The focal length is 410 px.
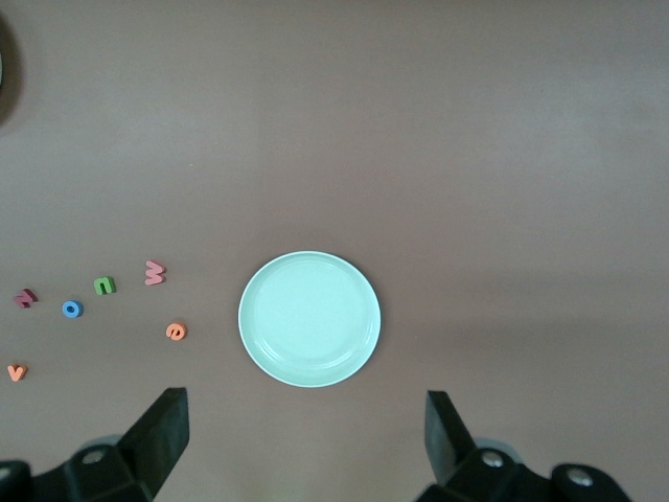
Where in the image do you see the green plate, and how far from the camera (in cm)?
(310,319), 58.3 cm

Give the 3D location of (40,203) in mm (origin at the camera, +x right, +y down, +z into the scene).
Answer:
(-421, -70, 568)

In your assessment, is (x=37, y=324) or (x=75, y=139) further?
(x=37, y=324)

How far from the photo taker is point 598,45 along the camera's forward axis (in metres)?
0.518

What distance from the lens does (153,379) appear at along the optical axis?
60.9 cm

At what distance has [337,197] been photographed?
21.95 inches

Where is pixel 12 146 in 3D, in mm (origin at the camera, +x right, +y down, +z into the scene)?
(-451, -147, 556)

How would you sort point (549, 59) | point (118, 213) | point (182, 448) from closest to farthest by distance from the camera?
1. point (182, 448)
2. point (549, 59)
3. point (118, 213)

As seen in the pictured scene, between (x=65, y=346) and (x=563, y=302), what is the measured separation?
73.7 cm

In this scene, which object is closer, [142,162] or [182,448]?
[182,448]

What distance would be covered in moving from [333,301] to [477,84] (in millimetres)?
350

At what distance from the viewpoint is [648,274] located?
0.564m

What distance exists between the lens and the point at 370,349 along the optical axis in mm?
569

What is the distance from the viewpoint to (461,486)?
0.092 meters

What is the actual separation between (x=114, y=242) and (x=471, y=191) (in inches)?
20.00

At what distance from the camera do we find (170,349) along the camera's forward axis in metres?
0.600

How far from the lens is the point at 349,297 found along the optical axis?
57.4cm

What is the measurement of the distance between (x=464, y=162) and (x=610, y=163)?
19.8 cm
